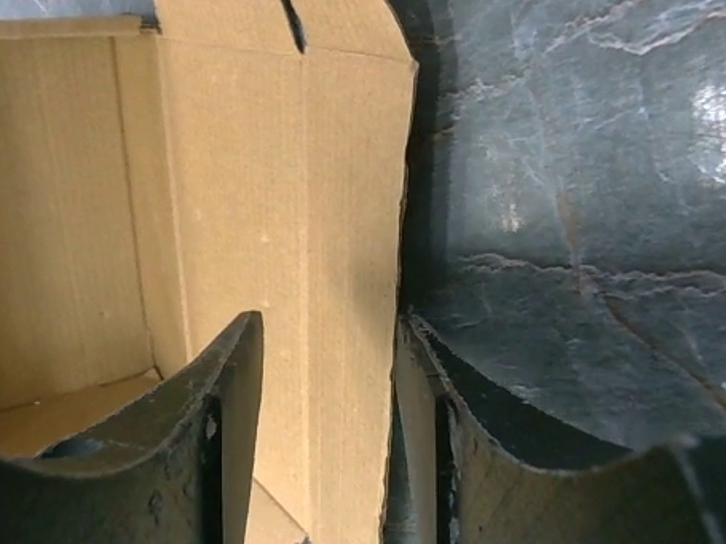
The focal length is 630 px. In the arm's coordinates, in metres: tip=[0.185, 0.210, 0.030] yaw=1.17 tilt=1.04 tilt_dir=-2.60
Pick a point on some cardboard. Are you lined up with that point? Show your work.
Cardboard: at (104, 185)
Spot straight below the gripper: (380, 312)
Error right in the image ≈ -0.170 m
Error up in the image ≈ 0.003 m
Image right, in the arm's axes = (cos(yaw), sin(yaw)) = (cos(1.17), sin(1.17)) = (0.390, 0.921)
Image up, in the arm's axes = (-sin(yaw), cos(yaw)) = (-0.921, 0.390)
Move = error right · image right + error up · image up = -0.170 · (0.390, 0.921) + 0.003 · (-0.921, 0.390) = (-0.069, -0.155) m
New position = tip + move = (0.185, 0.210) + (-0.069, -0.155) = (0.116, 0.055) m
Length of the move = √((-0.069)² + (-0.155)²) = 0.170 m
Lined up (within 0.02 m)? 0.170 ≥ 0.02, so no
